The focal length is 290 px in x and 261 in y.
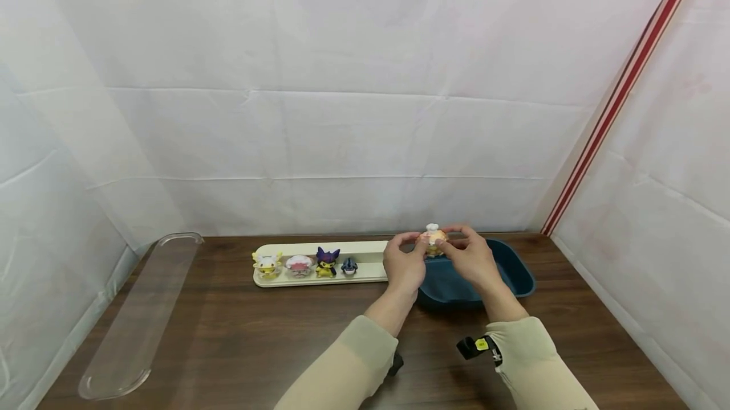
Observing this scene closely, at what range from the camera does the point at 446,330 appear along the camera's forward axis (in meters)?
0.530

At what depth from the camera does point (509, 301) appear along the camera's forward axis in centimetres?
40.6

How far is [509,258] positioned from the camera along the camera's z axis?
2.106 feet

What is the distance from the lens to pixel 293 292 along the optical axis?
591mm

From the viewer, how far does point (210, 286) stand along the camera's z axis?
1.900ft

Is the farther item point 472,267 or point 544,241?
point 544,241

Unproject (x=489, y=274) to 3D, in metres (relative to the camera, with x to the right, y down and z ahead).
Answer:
(0.180, 0.113, 0.430)

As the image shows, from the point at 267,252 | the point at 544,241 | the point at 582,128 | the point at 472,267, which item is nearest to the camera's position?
the point at 472,267

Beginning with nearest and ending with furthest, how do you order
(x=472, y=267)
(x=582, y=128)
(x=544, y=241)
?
1. (x=472, y=267)
2. (x=582, y=128)
3. (x=544, y=241)

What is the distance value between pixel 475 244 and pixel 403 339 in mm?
238

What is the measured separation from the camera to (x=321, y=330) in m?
0.524

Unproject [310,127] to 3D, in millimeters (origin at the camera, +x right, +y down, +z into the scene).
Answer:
(-113, -169, 542)

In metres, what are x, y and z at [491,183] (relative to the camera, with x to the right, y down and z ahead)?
(0.297, -0.064, 0.697)

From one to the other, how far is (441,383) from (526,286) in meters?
0.279

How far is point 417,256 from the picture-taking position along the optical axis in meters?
0.482

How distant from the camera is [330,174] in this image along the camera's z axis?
24.28 inches

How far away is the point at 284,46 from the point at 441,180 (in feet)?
1.417

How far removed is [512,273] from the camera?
0.632 m

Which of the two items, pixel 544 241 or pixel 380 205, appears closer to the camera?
pixel 380 205

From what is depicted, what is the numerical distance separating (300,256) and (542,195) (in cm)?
62.5

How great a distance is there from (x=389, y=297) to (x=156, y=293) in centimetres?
44.2

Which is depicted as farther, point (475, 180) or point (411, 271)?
point (475, 180)

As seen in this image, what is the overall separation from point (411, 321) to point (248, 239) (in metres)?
0.421
